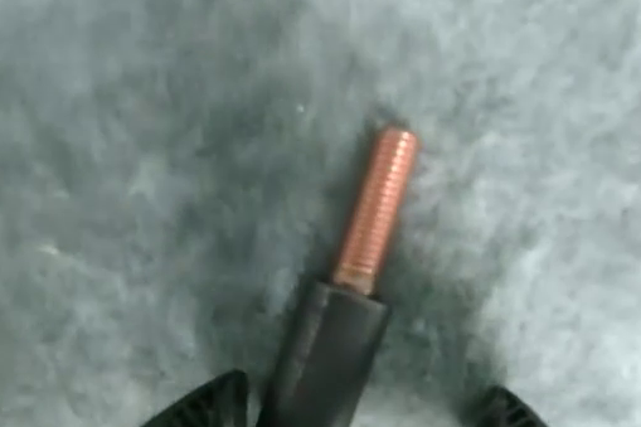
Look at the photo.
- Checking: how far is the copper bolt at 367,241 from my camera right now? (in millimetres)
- The depth is 106 mm.
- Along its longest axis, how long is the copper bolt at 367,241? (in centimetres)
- Best guess, 3.1 cm.
